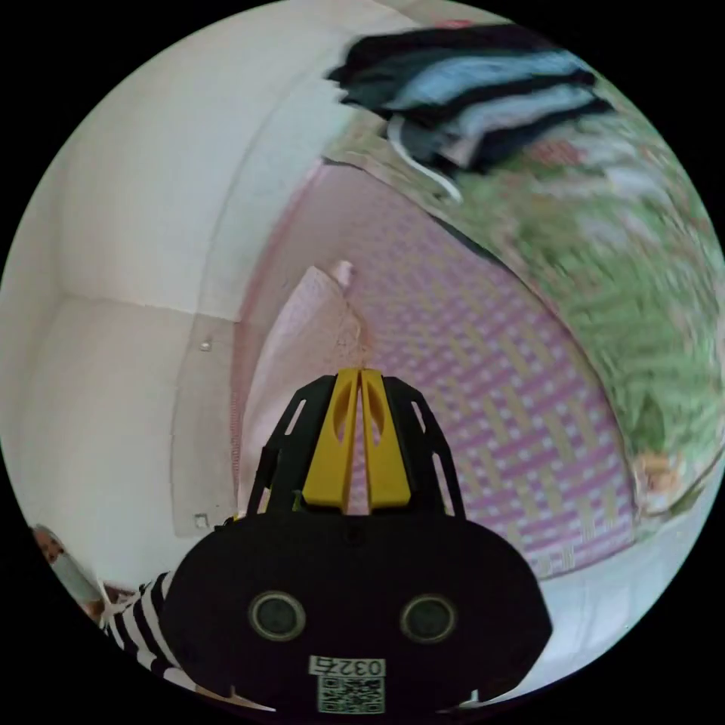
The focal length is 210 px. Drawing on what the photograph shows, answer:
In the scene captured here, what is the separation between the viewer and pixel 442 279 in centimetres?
31.6

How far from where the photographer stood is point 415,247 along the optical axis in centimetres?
36.9

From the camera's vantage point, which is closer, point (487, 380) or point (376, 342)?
point (487, 380)

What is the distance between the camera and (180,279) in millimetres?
1421

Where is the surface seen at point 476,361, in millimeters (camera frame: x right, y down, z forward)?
(150, -15, 259)

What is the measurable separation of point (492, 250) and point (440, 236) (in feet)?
0.422

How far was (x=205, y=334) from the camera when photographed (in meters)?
1.805

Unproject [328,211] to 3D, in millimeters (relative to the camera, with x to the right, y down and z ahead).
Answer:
(-143, -666, 735)

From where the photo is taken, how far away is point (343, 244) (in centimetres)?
58.9

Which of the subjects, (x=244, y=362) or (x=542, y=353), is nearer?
(x=542, y=353)

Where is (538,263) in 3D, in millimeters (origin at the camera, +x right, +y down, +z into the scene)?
(195, -122, 172)

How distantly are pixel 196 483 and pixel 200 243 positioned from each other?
1.915 meters

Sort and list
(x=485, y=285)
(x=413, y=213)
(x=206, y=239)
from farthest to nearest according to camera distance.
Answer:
(x=206, y=239)
(x=413, y=213)
(x=485, y=285)

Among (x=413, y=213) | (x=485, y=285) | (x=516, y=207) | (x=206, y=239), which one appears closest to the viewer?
(x=516, y=207)

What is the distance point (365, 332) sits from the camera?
1.462 ft

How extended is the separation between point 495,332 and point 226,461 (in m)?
1.970

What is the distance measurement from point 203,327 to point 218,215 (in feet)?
3.779

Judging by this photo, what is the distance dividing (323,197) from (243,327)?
1.442 metres

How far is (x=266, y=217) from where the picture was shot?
1246 millimetres

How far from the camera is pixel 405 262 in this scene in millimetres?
383

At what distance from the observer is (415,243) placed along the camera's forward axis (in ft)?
1.212

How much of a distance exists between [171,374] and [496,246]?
7.582 ft

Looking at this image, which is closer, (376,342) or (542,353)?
(542,353)
